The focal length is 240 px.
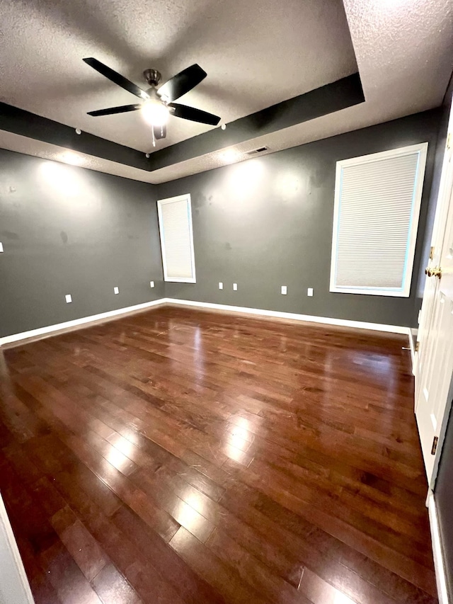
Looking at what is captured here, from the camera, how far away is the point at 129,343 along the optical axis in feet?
10.4

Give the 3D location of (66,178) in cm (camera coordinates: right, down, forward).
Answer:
(-248, -191, 376)

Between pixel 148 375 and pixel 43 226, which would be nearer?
pixel 148 375

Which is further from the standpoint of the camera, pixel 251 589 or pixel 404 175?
pixel 404 175

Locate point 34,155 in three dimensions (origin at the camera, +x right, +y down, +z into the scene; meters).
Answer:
(-2.68, -2.04, 3.38)

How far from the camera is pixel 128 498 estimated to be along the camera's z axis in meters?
1.19

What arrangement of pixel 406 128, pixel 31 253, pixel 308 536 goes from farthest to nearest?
pixel 31 253, pixel 406 128, pixel 308 536

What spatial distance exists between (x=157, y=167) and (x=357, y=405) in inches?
174

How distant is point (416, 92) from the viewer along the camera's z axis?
2195 millimetres

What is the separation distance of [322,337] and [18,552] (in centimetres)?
300

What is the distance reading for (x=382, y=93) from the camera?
7.22ft

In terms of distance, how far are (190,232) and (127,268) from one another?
1424 millimetres

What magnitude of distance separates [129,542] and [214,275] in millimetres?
3941

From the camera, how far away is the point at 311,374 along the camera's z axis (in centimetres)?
225

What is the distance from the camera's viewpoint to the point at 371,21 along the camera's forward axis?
4.82 ft

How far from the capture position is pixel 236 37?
190 cm

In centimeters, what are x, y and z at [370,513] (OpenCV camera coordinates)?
(64, 94, 107)

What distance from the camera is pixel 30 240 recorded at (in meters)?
3.47

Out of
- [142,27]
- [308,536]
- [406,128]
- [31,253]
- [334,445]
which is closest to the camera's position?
[308,536]

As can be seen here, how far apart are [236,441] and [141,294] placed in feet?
13.5

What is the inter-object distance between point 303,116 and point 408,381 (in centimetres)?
287

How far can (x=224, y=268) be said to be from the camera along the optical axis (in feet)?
14.7

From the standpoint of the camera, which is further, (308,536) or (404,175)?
(404,175)
